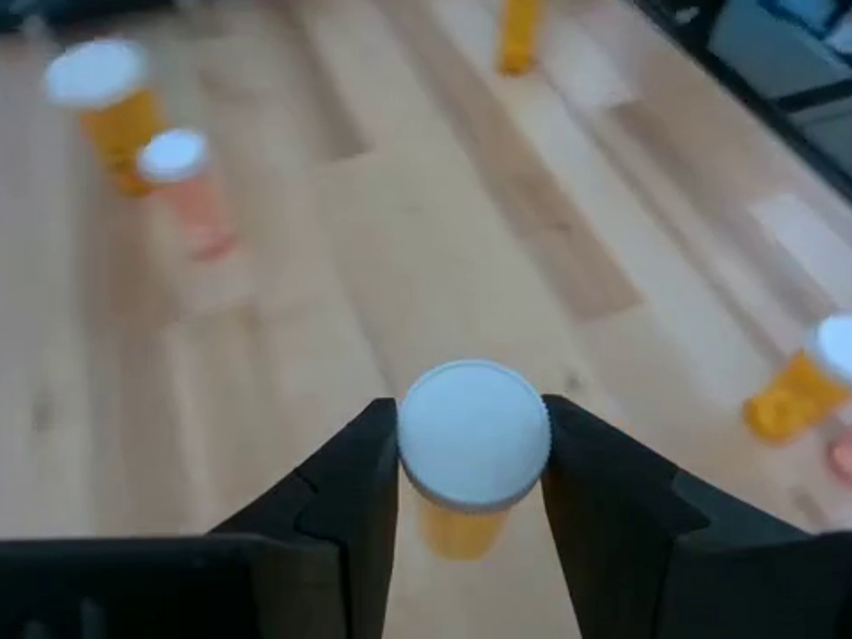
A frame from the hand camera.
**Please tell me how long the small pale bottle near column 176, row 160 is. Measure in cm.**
6.7 cm

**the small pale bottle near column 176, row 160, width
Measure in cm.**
2.8 cm

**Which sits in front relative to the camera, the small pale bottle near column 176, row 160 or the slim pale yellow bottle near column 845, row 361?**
The slim pale yellow bottle

